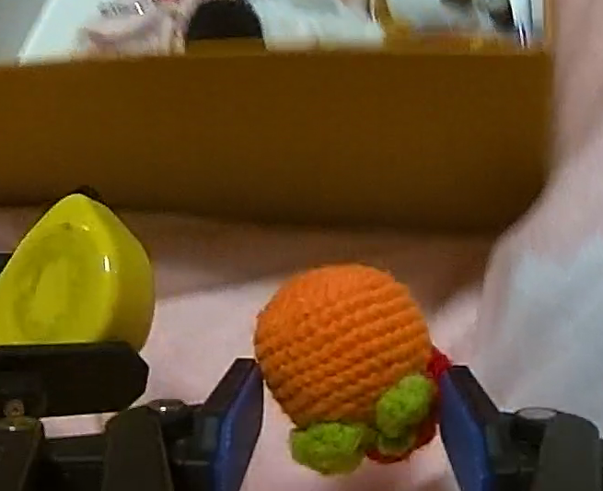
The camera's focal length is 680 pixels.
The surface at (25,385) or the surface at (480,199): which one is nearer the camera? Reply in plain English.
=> The nearer one is the surface at (25,385).
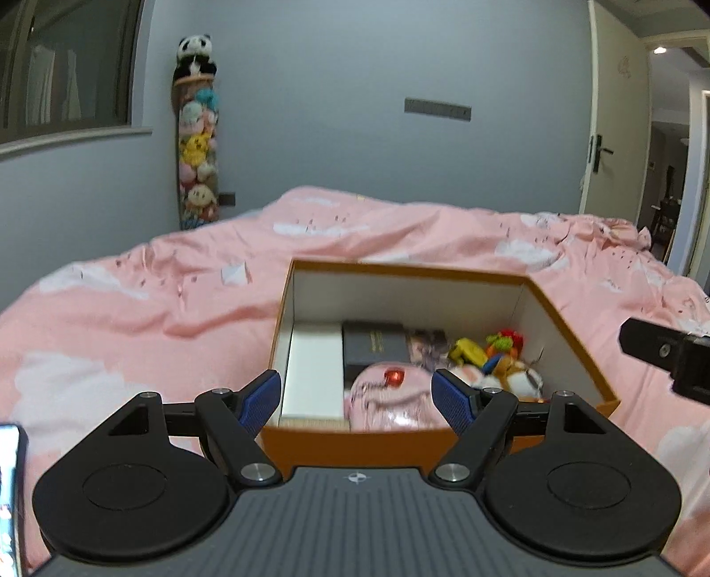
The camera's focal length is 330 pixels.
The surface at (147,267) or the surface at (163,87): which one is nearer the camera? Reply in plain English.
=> The nearer one is the surface at (147,267).
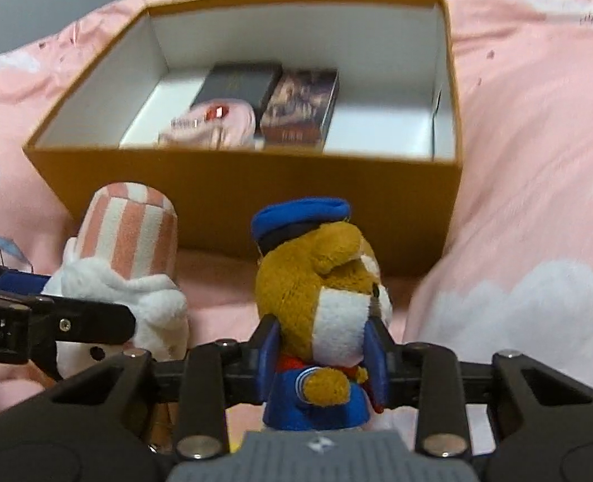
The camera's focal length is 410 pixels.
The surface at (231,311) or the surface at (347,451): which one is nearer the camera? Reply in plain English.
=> The nearer one is the surface at (347,451).
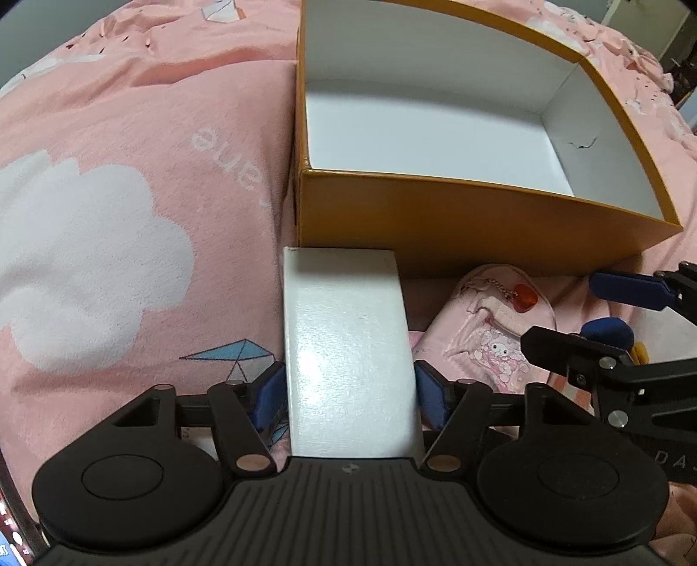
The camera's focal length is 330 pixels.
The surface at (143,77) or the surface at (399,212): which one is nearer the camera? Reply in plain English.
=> The nearer one is the surface at (399,212).
